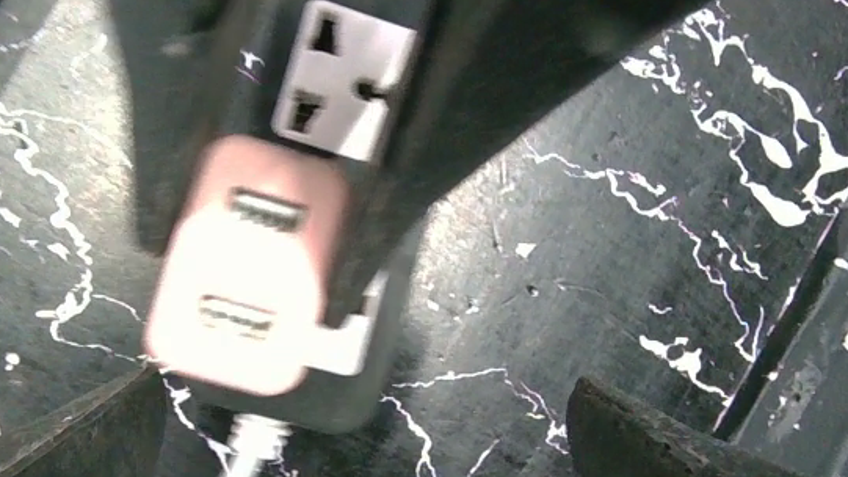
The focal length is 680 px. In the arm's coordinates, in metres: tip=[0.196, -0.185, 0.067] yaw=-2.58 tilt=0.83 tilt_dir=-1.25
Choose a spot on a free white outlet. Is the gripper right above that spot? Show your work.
Free white outlet: at (344, 66)
Spot straight below the gripper: (318, 350)
Gap right in the image ≈ 0.001 m
Gap up in the image ≈ 0.073 m
Image right, in the arm's axes = (cos(yaw), sin(yaw)) = (cos(-2.58), sin(-2.58)) = (-0.846, -0.533)
Image up, in the arm's axes = (-sin(yaw), cos(yaw)) = (0.533, -0.846)
Move = gap right · image right + gap up · image up = 0.001 · (-0.846, -0.533) + 0.073 · (0.533, -0.846) = (0.038, -0.062) m
Target = tip + move = (0.196, -0.185) + (0.038, -0.062) = (0.234, -0.247) m
Distance to move = √(0.038² + (-0.062)²) = 0.073 m
Lined up (within 0.02 m)? 0.073 ≥ 0.02, so no
